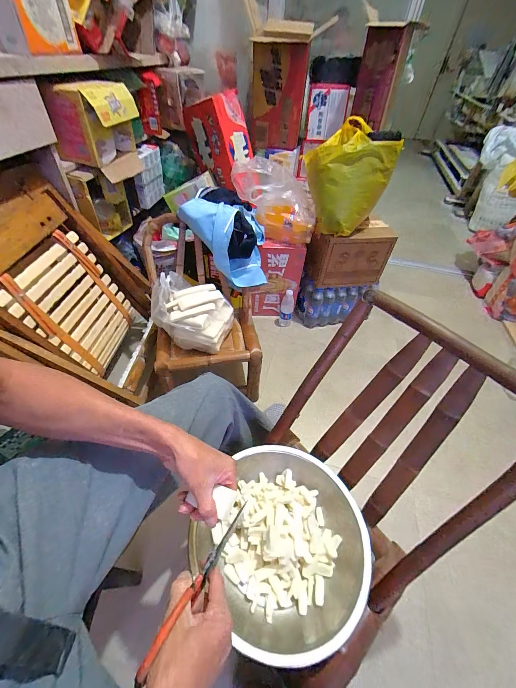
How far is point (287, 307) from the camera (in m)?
1.390
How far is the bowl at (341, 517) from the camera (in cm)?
57.0
